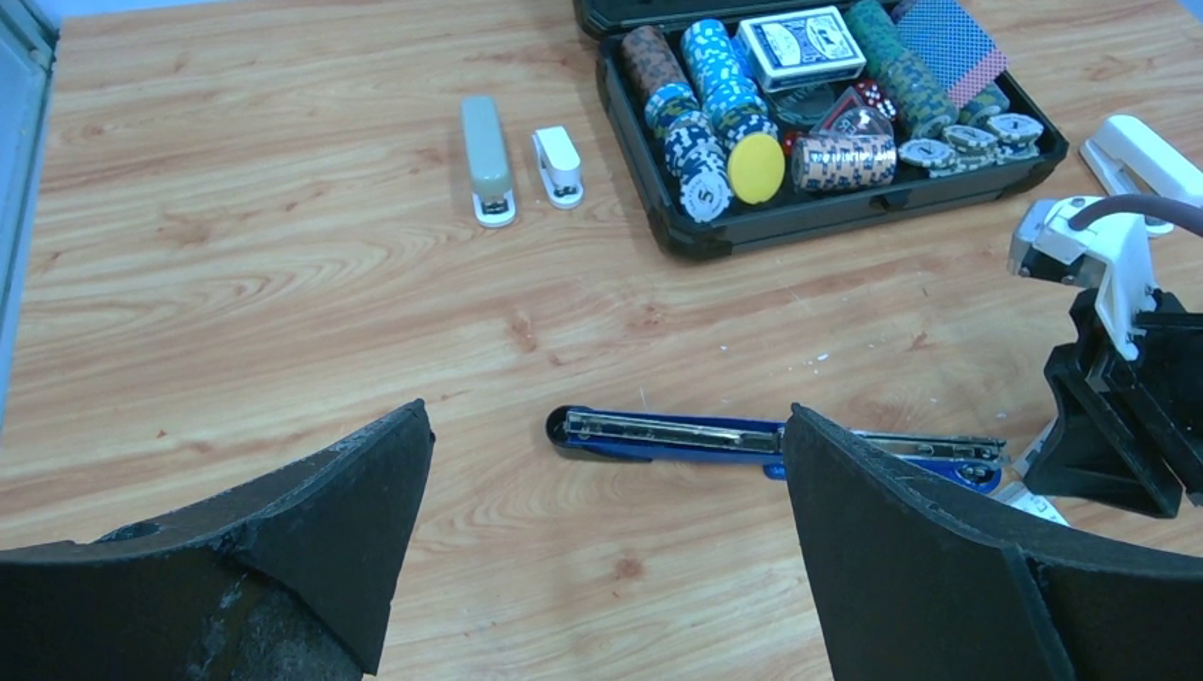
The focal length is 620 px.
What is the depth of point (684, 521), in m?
0.369
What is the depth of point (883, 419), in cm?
40.8
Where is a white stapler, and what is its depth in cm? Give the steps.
Pixel: (558, 155)
Endpoints: (552, 128), (567, 209)
Size in pixels = sqrt((567 - 552)**2 + (209 - 128)**2) = 82 px
Actual size ~ 6.1 cm
Distance = focal length * actual size / size in pixels = 620 * 6.1 / 82 = 46.1 cm
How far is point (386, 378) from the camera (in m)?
0.400
